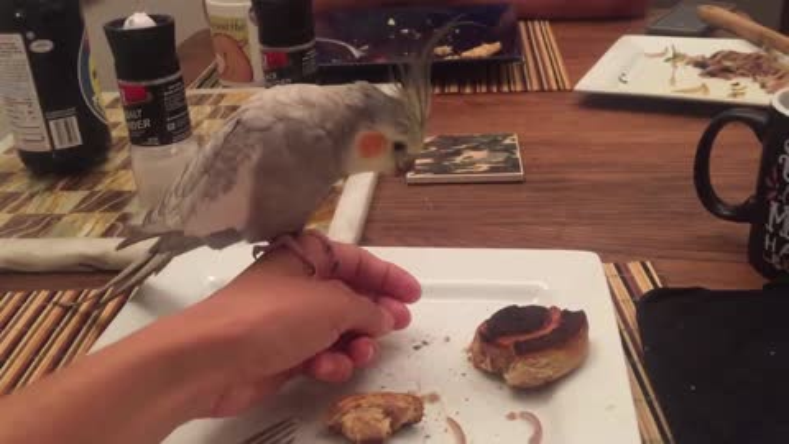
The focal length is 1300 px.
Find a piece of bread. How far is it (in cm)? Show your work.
Pixel: (531, 344)
Opposite edges: (470, 351), (587, 337)
Size in pixels = sqrt((587 - 470)^2 + (351 - 337)^2) = 118 px
Real size ≈ 7.5 cm
Distance = focal length * real size / size in pixels = 1300 * 7.5 / 118 = 82.6 cm
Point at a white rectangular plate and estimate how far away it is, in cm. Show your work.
Pixel: (661, 71)
Opposite edges: (592, 68), (770, 94)
Size in pixels = sqrt((770 - 592)^2 + (94 - 68)^2) = 180 px
Real size ≈ 18.0 cm
Distance = focal length * real size / size in pixels = 1300 * 18.0 / 180 = 130.0 cm
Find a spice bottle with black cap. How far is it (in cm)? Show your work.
Pixel: (152, 101)
Opposite edges: (140, 13), (160, 198)
Size in pixels = sqrt((160 - 140)^2 + (198 - 13)^2) = 186 px
Real size ≈ 14.7 cm
Distance = focal length * real size / size in pixels = 1300 * 14.7 / 186 = 102.7 cm
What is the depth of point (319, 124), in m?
0.845
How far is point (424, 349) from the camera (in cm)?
87.6
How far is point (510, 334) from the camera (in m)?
0.838
